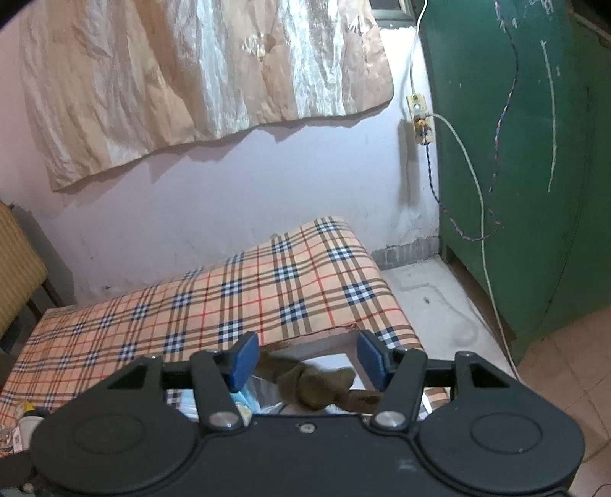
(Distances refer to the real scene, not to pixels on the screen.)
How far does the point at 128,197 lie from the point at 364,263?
35.36 inches

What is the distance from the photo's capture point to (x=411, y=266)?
44.18 inches

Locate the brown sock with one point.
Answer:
(316, 386)

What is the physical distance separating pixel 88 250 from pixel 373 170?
121.2 cm

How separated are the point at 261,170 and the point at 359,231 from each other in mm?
427

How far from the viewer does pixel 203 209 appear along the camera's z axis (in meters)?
0.95

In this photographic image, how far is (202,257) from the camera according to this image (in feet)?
3.47

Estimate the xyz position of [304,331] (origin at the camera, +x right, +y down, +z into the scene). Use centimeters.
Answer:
(-0.3, 8.4, 37.0)

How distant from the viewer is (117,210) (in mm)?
896

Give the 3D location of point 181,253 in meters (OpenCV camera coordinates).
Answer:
(-0.492, -0.057, 1.034)

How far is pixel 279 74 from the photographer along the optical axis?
0.71m

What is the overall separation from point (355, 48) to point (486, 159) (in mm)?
513

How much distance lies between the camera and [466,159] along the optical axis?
2.292 feet

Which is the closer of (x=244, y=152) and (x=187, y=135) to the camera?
(x=187, y=135)

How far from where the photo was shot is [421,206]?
1022 mm

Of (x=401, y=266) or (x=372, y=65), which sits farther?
(x=401, y=266)

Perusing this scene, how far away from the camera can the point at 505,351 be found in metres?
0.68

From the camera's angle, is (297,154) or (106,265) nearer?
(297,154)
